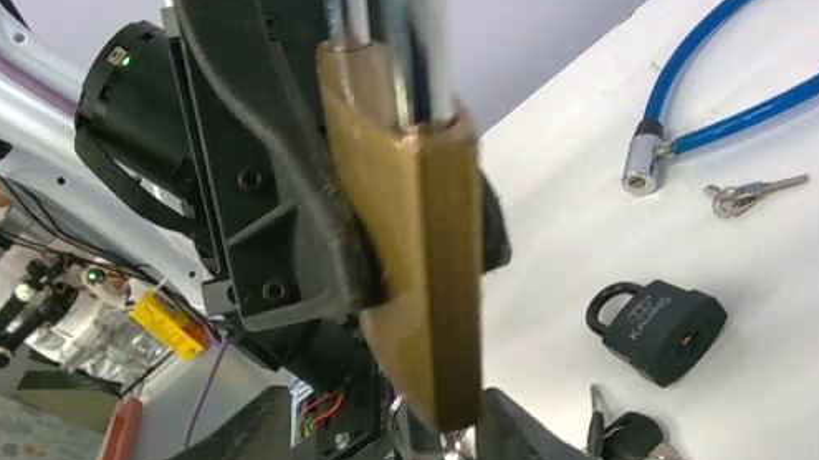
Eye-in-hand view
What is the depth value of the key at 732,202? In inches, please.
About 16.1in

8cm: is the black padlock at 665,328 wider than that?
No

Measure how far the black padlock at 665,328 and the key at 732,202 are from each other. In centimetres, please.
About 11.7cm

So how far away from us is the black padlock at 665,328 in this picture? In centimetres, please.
About 35.6cm

